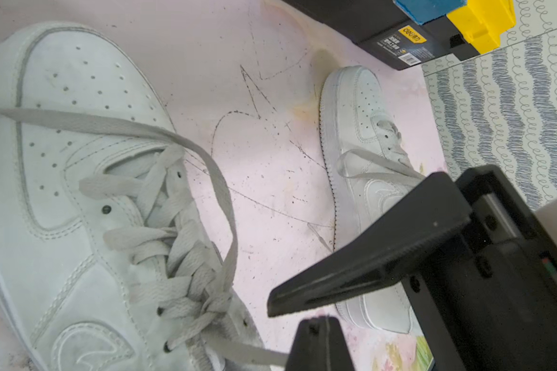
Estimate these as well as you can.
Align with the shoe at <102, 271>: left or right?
Left.
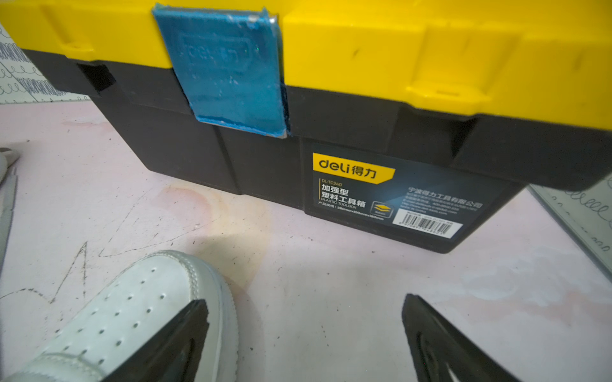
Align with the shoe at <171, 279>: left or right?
Left.
